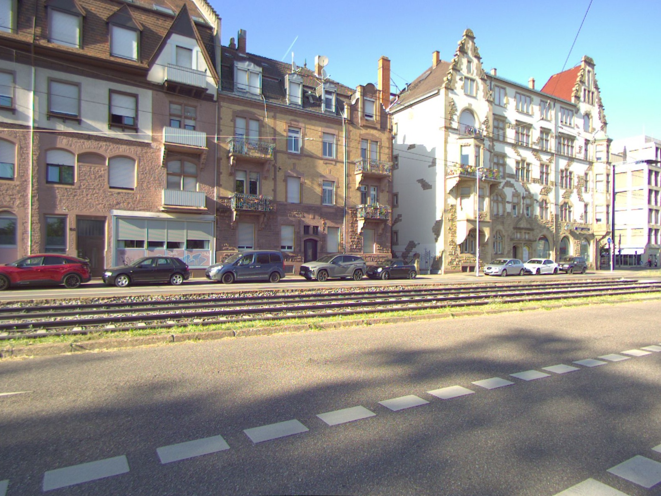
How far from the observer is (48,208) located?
21.0 m

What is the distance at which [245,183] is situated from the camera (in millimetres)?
27077

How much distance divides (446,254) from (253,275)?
20949 millimetres

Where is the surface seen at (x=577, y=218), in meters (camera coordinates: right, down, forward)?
(29.11, -3.30, 49.76)

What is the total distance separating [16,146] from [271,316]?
64.3 ft

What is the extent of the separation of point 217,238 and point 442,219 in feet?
67.5

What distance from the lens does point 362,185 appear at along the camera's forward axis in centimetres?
3625

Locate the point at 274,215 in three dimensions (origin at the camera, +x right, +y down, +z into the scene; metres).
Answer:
(-3.94, -2.20, 28.31)

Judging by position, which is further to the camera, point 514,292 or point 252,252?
point 252,252

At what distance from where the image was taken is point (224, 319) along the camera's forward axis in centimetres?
888

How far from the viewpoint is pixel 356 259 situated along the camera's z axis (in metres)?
26.4

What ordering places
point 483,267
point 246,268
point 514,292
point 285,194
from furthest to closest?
point 483,267 → point 285,194 → point 246,268 → point 514,292

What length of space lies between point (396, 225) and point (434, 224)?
517 cm

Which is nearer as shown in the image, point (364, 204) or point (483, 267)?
point (364, 204)

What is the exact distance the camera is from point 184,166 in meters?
25.2

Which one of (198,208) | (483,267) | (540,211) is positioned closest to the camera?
(198,208)

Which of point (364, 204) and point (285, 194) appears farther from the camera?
point (364, 204)

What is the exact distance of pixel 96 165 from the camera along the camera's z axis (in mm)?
22321

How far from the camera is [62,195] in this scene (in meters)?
21.4

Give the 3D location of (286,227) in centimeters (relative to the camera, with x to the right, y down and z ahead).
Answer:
(-316, -141, 2907)

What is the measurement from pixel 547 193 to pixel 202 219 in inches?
1518

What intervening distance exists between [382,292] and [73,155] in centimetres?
1849

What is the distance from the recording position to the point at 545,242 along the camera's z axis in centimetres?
4657
